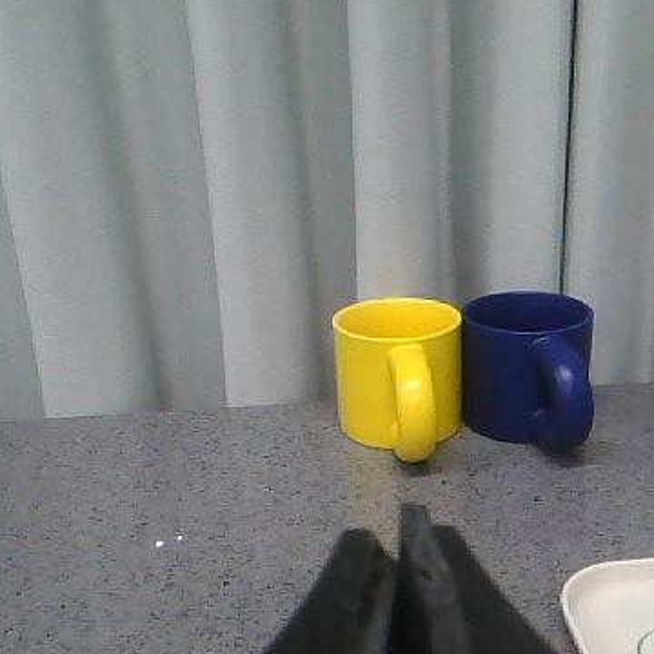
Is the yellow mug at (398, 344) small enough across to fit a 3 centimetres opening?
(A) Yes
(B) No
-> B
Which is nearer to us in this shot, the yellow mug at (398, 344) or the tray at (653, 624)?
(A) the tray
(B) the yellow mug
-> A
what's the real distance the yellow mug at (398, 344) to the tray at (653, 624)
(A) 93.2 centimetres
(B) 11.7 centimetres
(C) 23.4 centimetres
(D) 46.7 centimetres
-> C
